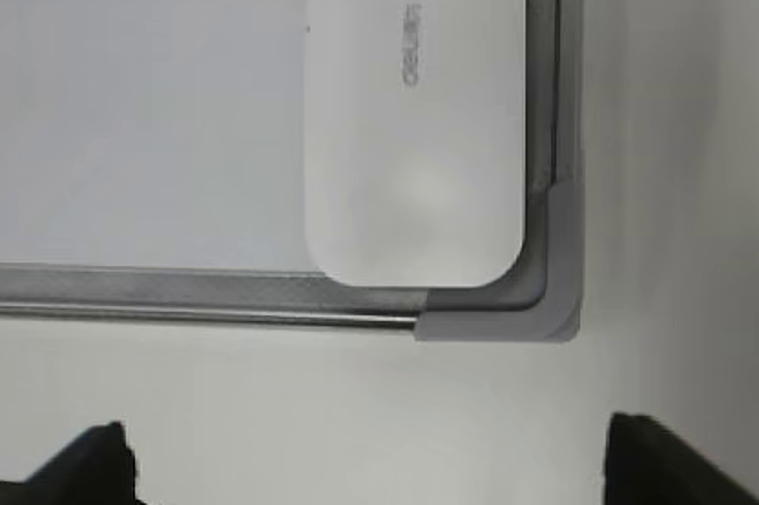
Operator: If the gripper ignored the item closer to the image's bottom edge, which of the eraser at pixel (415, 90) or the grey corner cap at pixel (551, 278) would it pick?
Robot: the eraser
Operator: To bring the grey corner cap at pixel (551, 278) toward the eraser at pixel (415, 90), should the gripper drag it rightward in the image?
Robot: no
